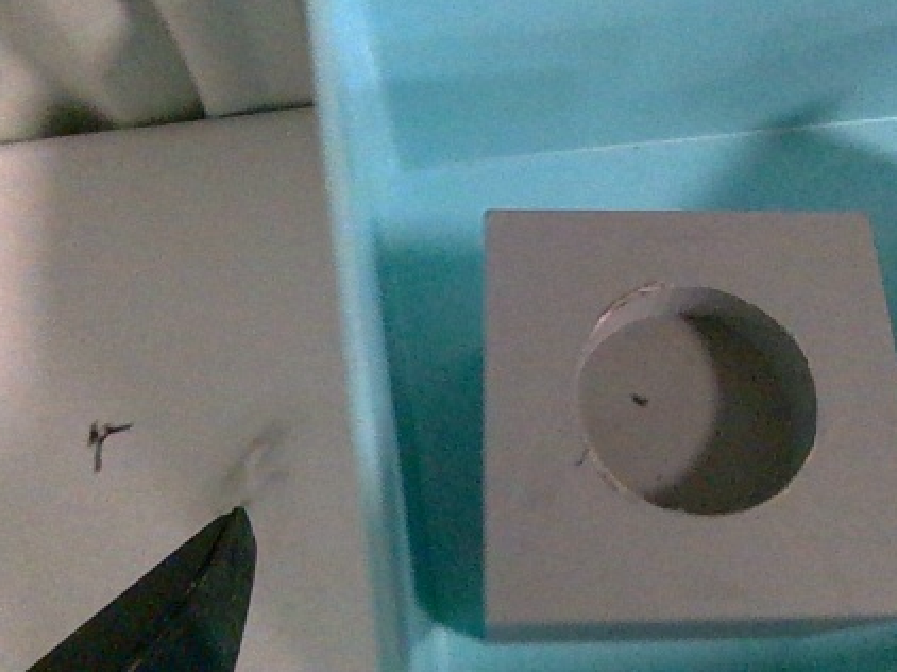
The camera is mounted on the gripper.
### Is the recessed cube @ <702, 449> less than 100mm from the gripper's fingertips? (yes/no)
Yes

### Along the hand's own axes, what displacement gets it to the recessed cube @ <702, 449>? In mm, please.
right: 32; down: 40; forward: 67

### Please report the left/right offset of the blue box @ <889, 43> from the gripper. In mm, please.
right: 117

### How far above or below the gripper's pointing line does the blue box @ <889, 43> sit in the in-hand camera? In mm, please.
up: 16

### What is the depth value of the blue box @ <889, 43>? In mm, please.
279

